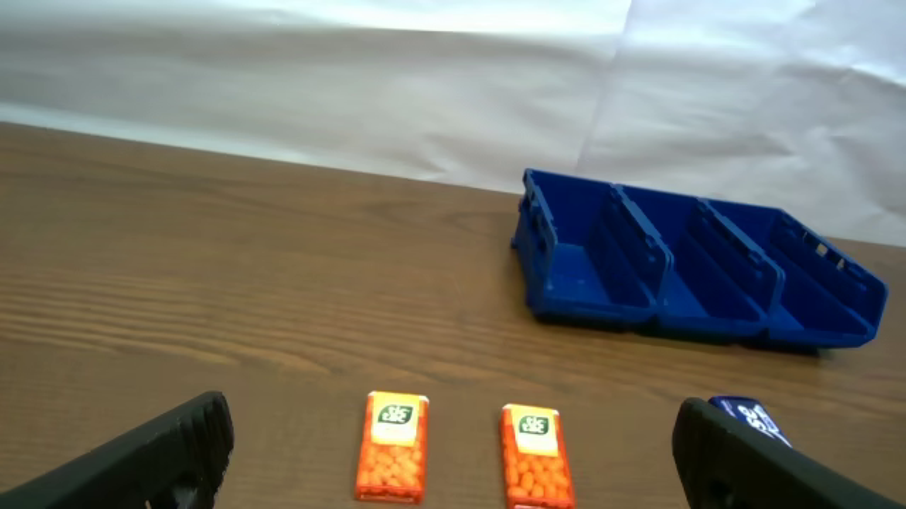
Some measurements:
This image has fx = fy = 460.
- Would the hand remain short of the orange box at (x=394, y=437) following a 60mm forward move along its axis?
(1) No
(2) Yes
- (2) Yes
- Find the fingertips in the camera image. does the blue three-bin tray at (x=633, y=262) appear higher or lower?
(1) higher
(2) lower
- (1) higher
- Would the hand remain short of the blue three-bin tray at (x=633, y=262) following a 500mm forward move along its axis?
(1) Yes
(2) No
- (2) No
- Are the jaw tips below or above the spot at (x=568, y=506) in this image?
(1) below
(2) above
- (2) above
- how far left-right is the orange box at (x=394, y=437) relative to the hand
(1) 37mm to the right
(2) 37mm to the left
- (2) 37mm to the left
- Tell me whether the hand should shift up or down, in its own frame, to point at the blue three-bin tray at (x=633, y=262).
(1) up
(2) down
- (2) down
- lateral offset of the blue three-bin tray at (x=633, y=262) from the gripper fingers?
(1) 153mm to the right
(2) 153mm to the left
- (1) 153mm to the right
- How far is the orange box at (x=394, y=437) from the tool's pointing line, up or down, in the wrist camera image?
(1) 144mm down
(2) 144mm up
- (1) 144mm down
